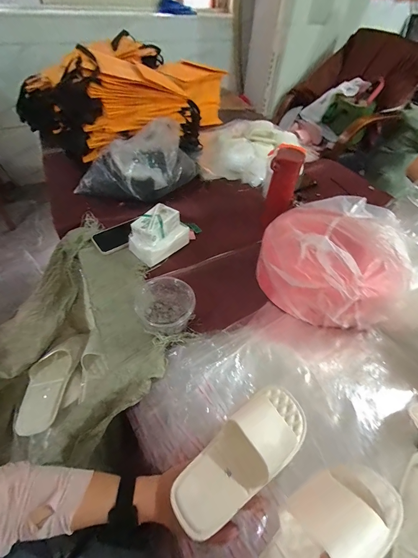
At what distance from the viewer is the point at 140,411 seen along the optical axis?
470 millimetres

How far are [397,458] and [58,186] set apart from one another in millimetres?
1352

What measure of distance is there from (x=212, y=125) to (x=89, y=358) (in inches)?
42.19

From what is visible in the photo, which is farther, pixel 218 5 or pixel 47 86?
pixel 218 5

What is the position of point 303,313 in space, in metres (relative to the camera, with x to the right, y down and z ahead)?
(0.190, 0.070, 0.570)

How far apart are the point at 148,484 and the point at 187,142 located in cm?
98.4

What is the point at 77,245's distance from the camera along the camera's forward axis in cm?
69.6

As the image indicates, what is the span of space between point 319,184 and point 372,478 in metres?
0.84

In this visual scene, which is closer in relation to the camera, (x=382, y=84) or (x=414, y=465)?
(x=414, y=465)

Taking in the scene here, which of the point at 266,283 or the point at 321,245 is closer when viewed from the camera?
the point at 321,245

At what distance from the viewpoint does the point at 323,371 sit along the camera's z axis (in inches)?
20.10

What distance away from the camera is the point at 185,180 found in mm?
904

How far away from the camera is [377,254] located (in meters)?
0.53

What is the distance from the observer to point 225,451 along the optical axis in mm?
412

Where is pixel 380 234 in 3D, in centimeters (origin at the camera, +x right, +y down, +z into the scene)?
(35.0, -9.0, 57.6)

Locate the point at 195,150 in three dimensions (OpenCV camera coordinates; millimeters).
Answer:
(-49, -479, 1054)

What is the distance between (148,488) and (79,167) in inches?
40.29

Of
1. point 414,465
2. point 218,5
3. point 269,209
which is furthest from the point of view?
point 218,5

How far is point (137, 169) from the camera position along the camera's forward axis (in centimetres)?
74.5

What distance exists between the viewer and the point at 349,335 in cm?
58.5

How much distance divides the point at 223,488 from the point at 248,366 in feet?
0.62

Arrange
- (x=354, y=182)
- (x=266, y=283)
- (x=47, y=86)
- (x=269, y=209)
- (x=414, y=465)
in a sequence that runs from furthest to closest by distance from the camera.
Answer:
(x=47, y=86) > (x=354, y=182) > (x=269, y=209) > (x=266, y=283) > (x=414, y=465)

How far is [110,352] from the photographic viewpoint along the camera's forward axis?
0.55 m
